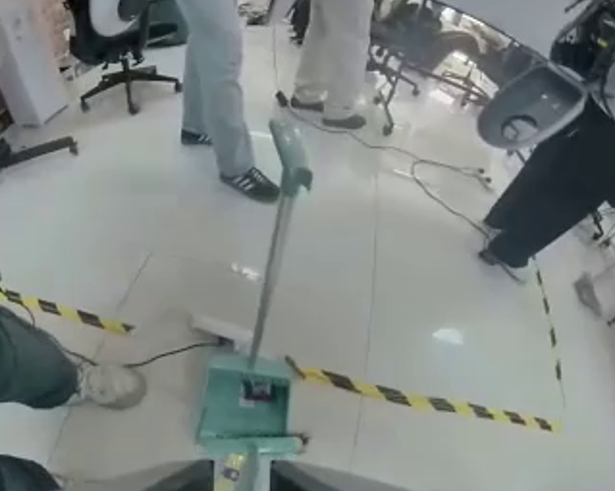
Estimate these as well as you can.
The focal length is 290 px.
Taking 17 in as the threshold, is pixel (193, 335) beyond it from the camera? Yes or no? Yes.
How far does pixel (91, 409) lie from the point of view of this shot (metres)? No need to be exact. About 0.56 m from the camera.
